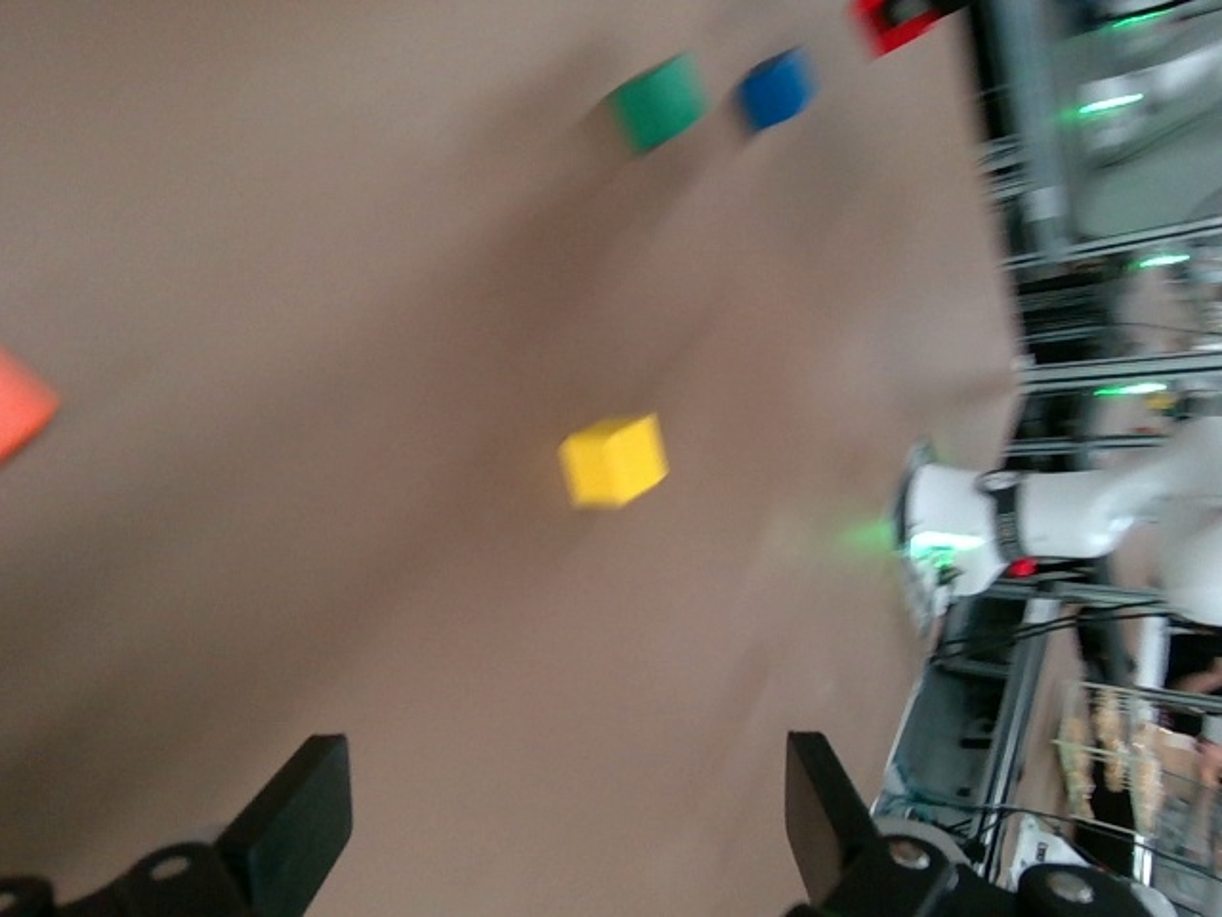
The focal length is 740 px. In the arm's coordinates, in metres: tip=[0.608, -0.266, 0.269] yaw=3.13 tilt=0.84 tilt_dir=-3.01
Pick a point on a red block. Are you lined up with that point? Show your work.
Red block: pixel (27, 402)
Where the gripper would land if it went straight down: (158, 610)
Error right in the picture ~ -0.057 m
Error up in the picture ~ 0.093 m
Picture right, in the arm's axes = (cos(yaw), sin(yaw)) = (cos(3.13), sin(3.13)) = (-1.000, 0.012)
Picture up, in the arm's axes = (-sin(yaw), cos(yaw)) = (-0.012, -1.000)
Move = error right * picture right + error up * picture up = -0.057 * (-1.000, 0.012) + 0.093 * (-0.012, -1.000) = (0.056, -0.094) m
Target = tip + move = (0.608, -0.266) + (0.056, -0.094) = (0.664, -0.360) m
Distance to move = sqrt(0.056**2 + (-0.094)**2) = 0.109 m
Lined up (within 0.02 m)? 0.109 >= 0.02, so no
